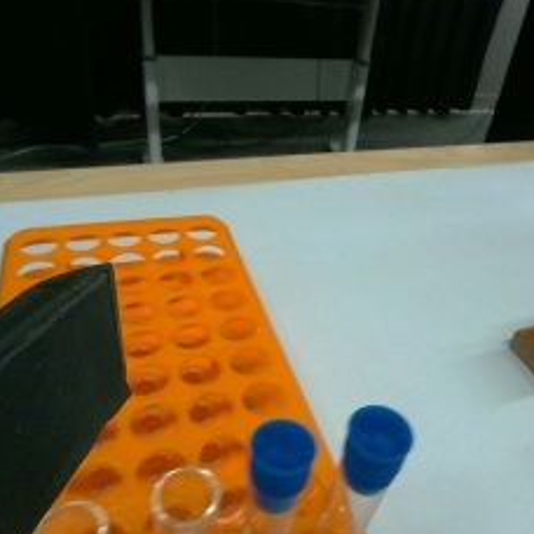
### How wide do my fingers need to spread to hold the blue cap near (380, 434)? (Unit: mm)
14 millimetres

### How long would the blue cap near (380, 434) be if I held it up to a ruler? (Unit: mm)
20 millimetres

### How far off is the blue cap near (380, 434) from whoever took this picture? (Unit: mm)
125 millimetres

